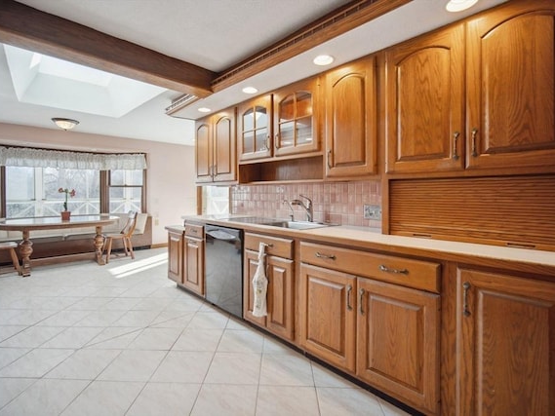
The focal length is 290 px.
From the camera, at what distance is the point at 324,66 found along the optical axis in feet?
7.10

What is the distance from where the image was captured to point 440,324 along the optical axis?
1.39m

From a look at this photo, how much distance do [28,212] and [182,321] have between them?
4.57m

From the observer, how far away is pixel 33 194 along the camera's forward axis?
17.2 feet

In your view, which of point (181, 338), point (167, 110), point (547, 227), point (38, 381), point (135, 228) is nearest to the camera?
point (547, 227)

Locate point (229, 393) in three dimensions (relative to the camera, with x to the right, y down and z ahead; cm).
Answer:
(-28, 110, 171)

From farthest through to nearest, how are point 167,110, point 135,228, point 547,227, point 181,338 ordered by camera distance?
point 135,228 > point 167,110 > point 181,338 > point 547,227

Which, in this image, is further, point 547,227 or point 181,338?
point 181,338

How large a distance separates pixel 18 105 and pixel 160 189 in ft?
9.42

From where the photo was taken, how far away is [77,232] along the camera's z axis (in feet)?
17.1

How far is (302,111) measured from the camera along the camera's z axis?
243 centimetres

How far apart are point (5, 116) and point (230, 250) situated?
163 inches

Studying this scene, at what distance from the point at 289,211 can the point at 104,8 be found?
2144 mm

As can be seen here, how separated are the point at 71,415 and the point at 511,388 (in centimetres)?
212

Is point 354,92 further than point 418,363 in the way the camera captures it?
Yes

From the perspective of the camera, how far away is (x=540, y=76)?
4.37ft

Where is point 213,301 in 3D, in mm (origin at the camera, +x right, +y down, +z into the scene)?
(-653, 948, 2907)

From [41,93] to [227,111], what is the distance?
2.34 m

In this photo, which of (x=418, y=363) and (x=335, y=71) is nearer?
(x=418, y=363)

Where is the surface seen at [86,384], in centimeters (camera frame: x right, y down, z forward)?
(-118, 109, 177)

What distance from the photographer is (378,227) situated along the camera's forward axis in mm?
2254

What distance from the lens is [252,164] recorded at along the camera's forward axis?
321 cm

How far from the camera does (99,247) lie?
4863mm
